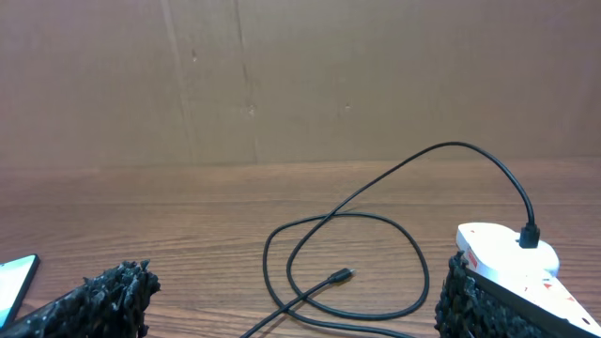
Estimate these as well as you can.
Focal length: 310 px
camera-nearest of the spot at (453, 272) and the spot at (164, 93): spot at (453, 272)
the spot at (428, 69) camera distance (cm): 53.9
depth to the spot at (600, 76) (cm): 50.4
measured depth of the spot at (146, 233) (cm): 45.0
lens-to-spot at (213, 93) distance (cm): 60.9
